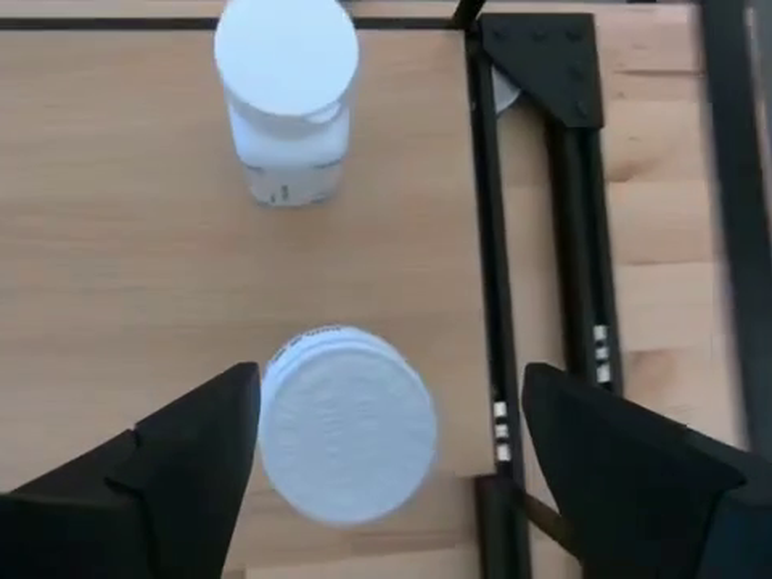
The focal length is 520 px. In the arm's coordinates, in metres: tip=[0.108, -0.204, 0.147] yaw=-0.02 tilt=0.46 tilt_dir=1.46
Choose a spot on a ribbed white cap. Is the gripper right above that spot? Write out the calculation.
Ribbed white cap: pixel (344, 422)
Spot straight below the gripper: (387, 375)
Gap right in the picture ≈ -0.011 m
Gap up in the picture ≈ -0.011 m
Picture right, in the arm's axes = (cos(yaw), sin(yaw)) = (cos(-0.02), sin(-0.02)) = (1.000, -0.020)
Picture up, in the arm's axes = (-sin(yaw), cos(yaw)) = (0.020, 1.000)
Move = gap right * picture right + gap up * picture up = -0.011 * (1.000, -0.020) + (-0.011) * (0.020, 1.000) = (-0.011, -0.011) m
Goal = tip + move = (0.108, -0.204) + (-0.011, -0.011) = (0.097, -0.215) m
Length of the move = sqrt((-0.011)^2 + (-0.011)^2) = 0.016 m
Lined up (within 0.02 m)? 0.016 < 0.02, so yes
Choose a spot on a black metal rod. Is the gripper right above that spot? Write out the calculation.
Black metal rod: pixel (491, 275)
Spot straight below the gripper: (387, 375)
Gap right in the picture ≈ 0.057 m
Gap up in the picture ≈ 0.038 m
Picture right, in the arm's axes = (cos(yaw), sin(yaw)) = (cos(-0.02), sin(-0.02)) = (1.000, -0.020)
Picture up, in the arm's axes = (-sin(yaw), cos(yaw)) = (0.020, 1.000)
Move = gap right * picture right + gap up * picture up = 0.057 * (1.000, -0.020) + 0.038 * (0.020, 1.000) = (0.058, 0.037) m
Goal = tip + move = (0.108, -0.204) + (0.058, 0.037) = (0.166, -0.167) m
Length of the move = sqrt(0.058^2 + 0.037^2) = 0.069 m
Lined up (within 0.02 m)? 0.069 >= 0.02, so no
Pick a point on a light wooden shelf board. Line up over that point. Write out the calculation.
Light wooden shelf board: pixel (29, 242)
Spot straight below the gripper: (387, 375)
Gap right in the picture ≈ -0.136 m
Gap up in the picture ≈ 0.049 m
Picture right, in the arm's axes = (cos(yaw), sin(yaw)) = (cos(-0.02), sin(-0.02)) = (1.000, -0.020)
Picture up, in the arm's axes = (-sin(yaw), cos(yaw)) = (0.020, 1.000)
Move = gap right * picture right + gap up * picture up = -0.136 * (1.000, -0.020) + 0.049 * (0.020, 1.000) = (-0.135, 0.052) m
Goal = tip + move = (0.108, -0.204) + (-0.135, 0.052) = (-0.027, -0.152) m
Length of the move = sqrt((-0.135)^2 + 0.052^2) = 0.145 m
Lined up already (within 0.02 m)? 0.145 >= 0.02, so no
